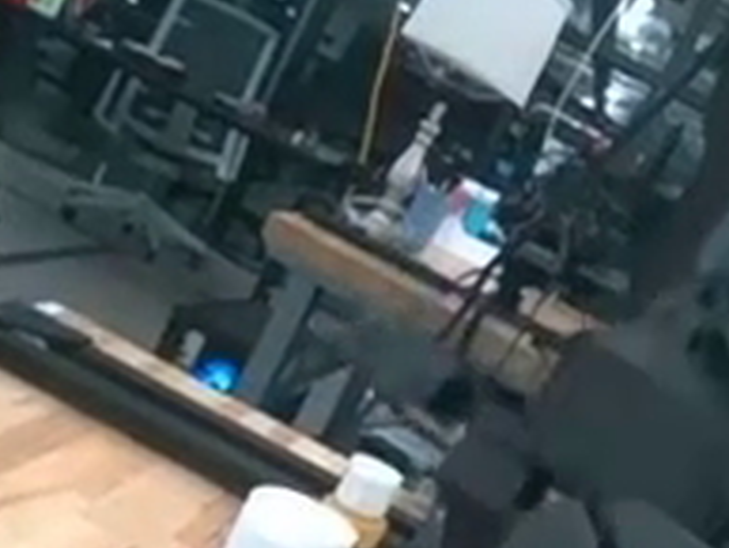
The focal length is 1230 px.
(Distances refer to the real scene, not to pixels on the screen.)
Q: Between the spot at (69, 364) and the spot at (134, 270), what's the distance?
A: ~3.08 m
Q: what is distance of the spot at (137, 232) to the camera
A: ~3.89 m
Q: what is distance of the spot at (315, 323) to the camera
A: ~2.13 m
